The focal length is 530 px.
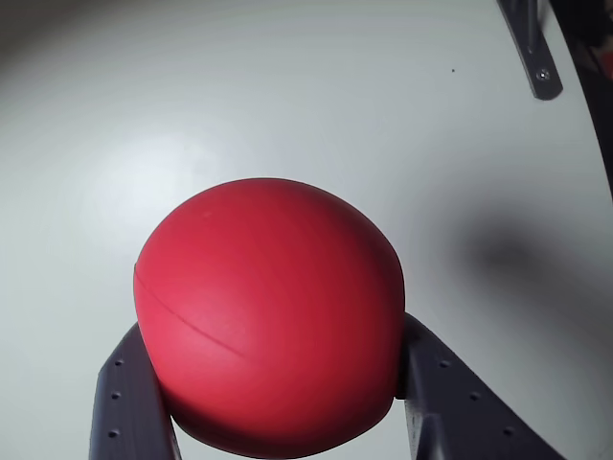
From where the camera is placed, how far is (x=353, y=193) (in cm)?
28.8

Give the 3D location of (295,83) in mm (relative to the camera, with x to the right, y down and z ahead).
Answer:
(-28, -81, 287)

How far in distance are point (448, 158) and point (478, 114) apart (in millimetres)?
31

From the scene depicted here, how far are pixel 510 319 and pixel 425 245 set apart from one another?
66mm

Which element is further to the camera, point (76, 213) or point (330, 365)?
point (76, 213)

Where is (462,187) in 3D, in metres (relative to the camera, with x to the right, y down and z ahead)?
(0.064, -0.022, 0.284)

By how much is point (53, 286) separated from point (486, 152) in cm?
28.0

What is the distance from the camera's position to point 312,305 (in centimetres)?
9.9

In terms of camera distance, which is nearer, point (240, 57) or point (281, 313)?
point (281, 313)

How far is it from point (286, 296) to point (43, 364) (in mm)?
286

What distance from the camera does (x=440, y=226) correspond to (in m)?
0.286

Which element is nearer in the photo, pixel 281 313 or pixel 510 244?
pixel 281 313

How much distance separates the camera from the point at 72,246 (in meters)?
0.292

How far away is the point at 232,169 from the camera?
0.291 meters

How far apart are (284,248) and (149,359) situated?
0.134 feet

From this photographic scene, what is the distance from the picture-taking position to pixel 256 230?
4.07 inches

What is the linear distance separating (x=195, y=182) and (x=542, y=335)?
22.1cm

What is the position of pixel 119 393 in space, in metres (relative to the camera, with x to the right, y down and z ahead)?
(-0.045, 0.033, 0.092)

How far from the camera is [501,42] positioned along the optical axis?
27.9 centimetres

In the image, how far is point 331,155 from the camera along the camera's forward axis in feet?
0.943

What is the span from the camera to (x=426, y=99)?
11.17 inches
